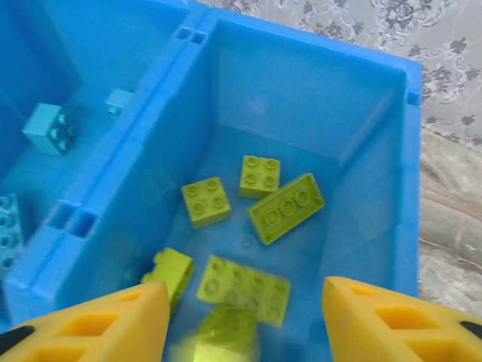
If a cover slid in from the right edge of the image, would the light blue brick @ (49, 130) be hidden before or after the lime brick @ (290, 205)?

After.

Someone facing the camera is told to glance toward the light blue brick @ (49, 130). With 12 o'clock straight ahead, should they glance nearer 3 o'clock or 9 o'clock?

3 o'clock.

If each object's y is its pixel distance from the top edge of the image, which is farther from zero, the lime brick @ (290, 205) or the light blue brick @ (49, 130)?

The lime brick.

